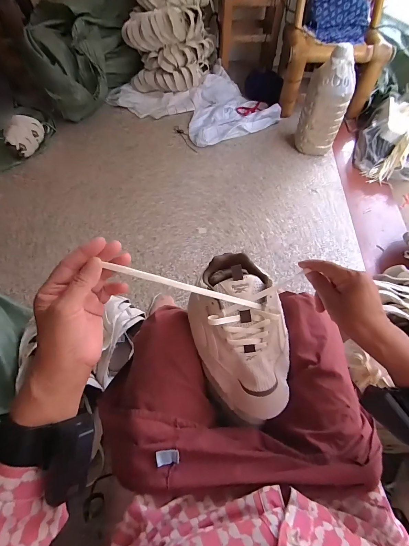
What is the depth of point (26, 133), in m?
1.208
